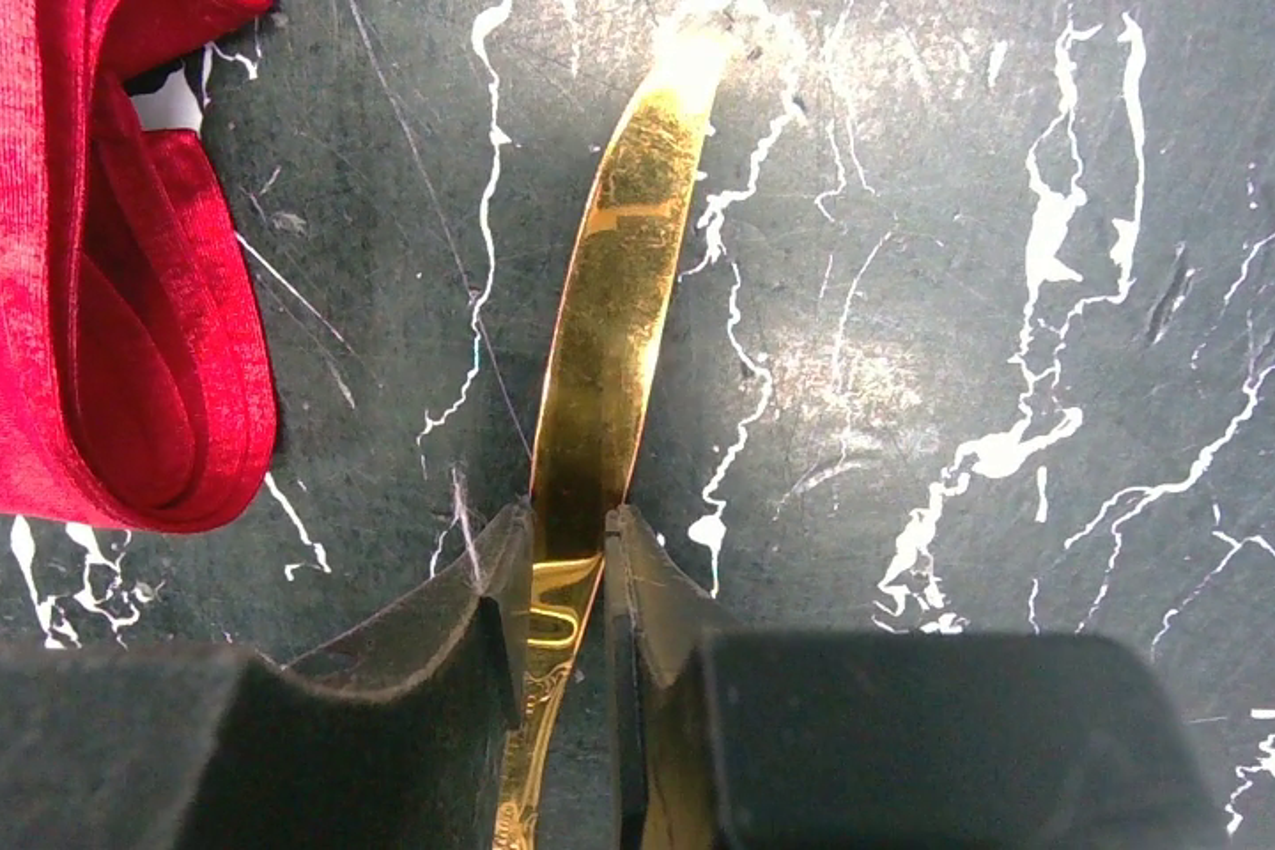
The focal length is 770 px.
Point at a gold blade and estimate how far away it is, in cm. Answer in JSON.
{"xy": [608, 332], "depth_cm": 13.8}
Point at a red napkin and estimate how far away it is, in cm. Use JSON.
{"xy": [66, 372], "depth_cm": 10.4}
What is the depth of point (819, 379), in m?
0.140
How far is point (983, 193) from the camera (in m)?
0.127
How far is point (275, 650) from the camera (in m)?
0.170
